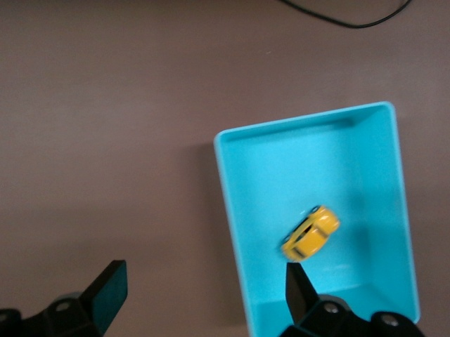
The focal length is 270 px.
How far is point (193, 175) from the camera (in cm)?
47.0
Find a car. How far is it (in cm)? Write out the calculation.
Location: (308, 238)
Edges: (289, 258), (332, 211)
Size in the image = √((332 − 289)² + (258 − 211)²) = 64 px
Physical size ≈ 10.4 cm
Distance = focal length × physical size / size in the image = 270 × 10.4 / 64 = 43.9 cm
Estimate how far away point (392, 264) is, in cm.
41.8
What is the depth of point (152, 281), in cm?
48.6
